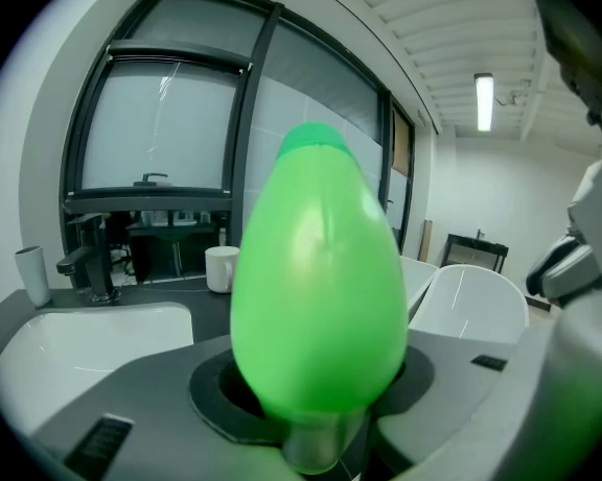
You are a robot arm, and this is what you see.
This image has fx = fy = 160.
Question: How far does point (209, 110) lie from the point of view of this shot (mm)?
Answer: roughly 639 mm

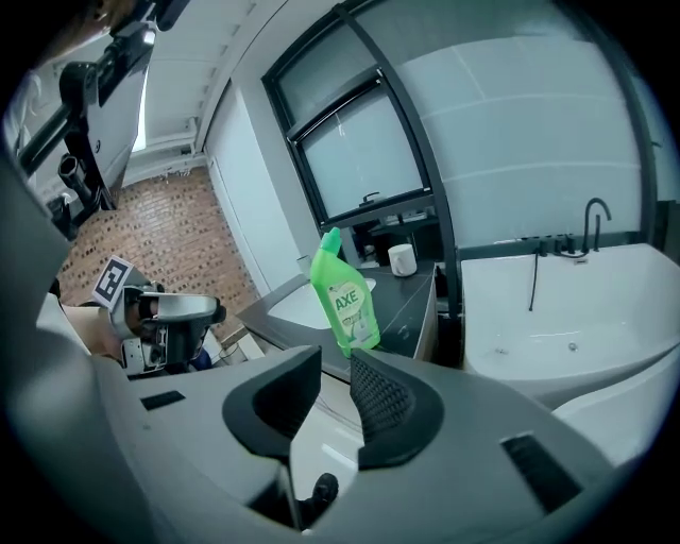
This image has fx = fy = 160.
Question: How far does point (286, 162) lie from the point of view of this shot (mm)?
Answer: roughly 1117 mm

